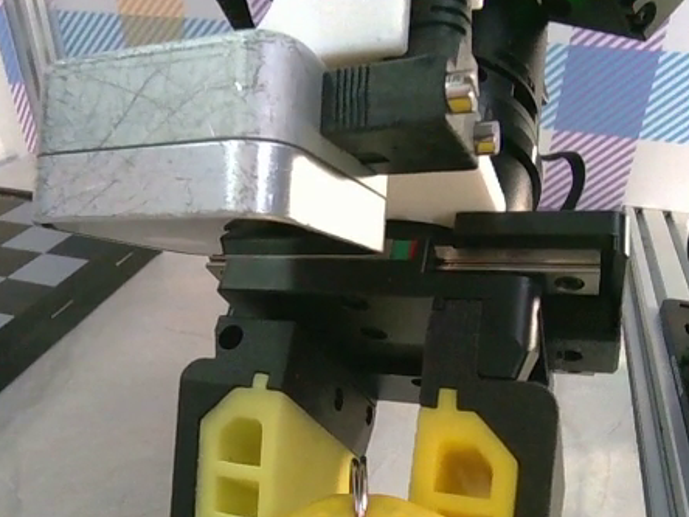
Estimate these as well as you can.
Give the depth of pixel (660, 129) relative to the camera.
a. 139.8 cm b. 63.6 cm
b
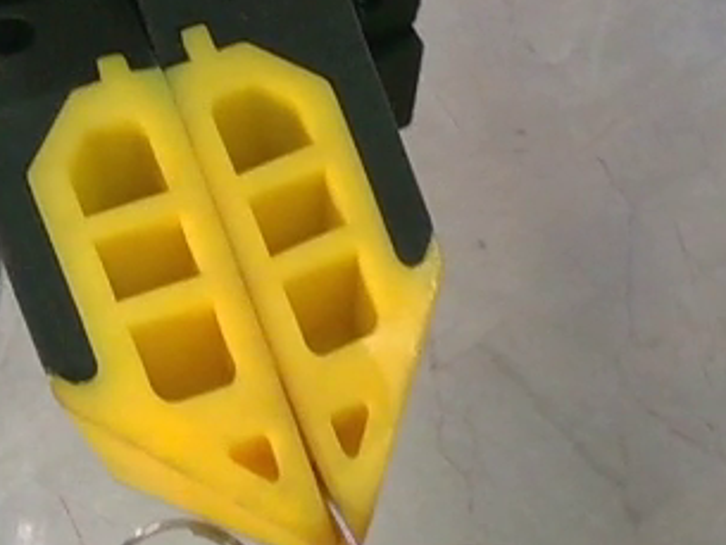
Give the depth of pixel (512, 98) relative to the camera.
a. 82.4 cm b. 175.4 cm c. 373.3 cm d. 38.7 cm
d
